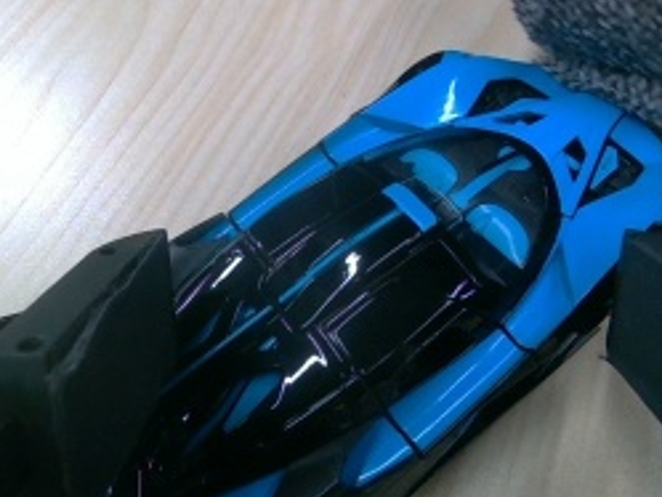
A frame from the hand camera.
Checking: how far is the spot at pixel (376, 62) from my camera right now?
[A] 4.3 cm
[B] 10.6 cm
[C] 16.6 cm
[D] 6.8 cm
C
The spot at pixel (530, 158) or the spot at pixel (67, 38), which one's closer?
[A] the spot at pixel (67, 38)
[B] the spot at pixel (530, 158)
B
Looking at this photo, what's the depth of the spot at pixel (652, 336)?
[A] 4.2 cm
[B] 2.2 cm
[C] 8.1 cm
C
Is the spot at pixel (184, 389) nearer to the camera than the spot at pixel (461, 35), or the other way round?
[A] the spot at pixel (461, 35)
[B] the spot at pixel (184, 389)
B
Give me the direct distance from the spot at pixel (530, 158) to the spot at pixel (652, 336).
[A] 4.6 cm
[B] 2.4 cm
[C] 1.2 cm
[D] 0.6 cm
A
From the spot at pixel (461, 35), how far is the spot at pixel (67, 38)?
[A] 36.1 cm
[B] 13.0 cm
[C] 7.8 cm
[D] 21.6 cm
B
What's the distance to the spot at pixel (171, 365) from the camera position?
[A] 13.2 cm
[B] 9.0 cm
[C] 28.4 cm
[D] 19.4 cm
B
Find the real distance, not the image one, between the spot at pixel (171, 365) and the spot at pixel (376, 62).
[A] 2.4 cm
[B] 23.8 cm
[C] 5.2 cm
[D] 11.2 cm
D
